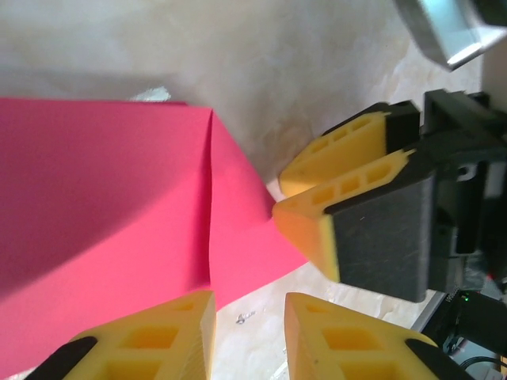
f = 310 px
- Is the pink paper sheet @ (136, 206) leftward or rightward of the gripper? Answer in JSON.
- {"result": "left"}
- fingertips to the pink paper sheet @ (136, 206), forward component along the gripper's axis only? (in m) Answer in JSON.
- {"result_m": 0.043}
